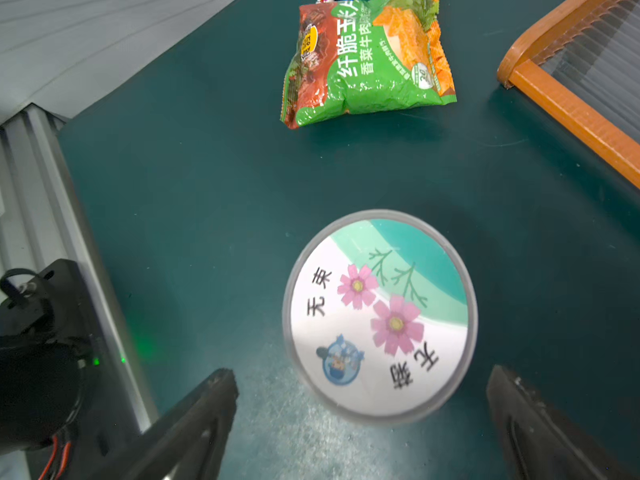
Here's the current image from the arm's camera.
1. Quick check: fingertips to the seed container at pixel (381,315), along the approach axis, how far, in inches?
1.0 in
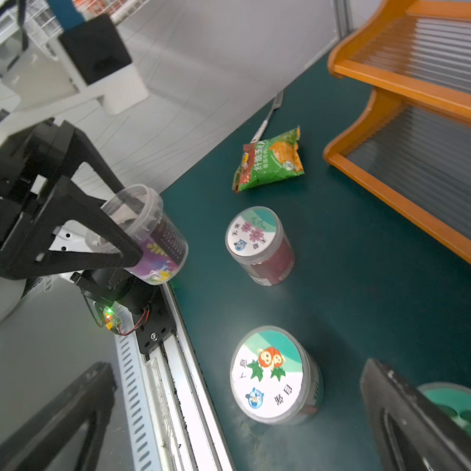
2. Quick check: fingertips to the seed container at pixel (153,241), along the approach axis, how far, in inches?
4.9 in
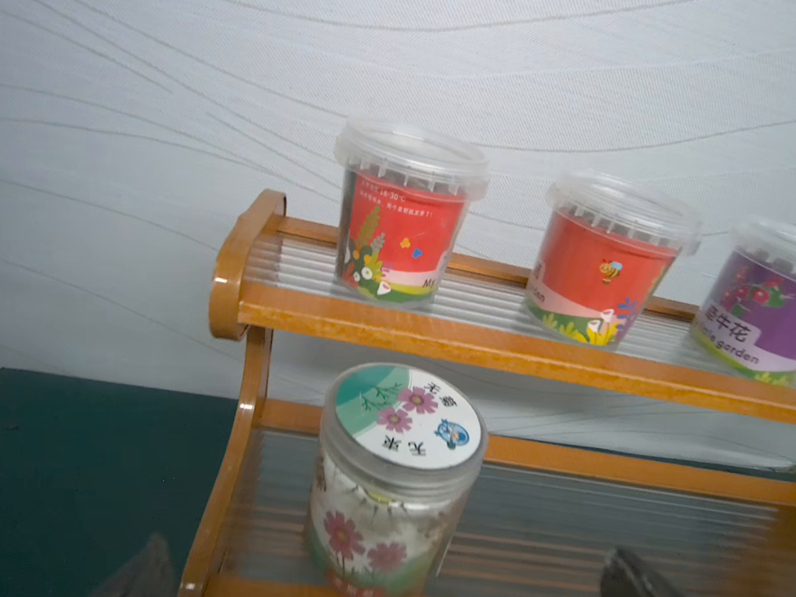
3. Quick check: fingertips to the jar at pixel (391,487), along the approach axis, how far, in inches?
3.0 in
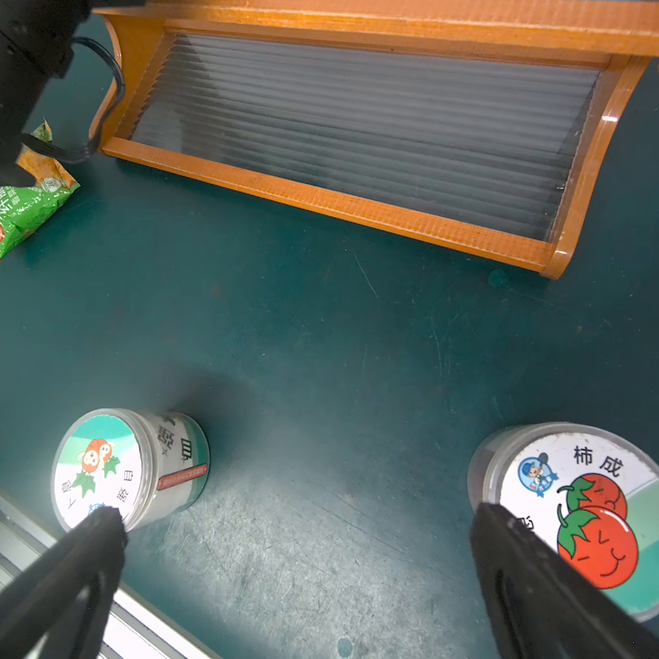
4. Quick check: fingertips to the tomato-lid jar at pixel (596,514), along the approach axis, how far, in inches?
2.4 in
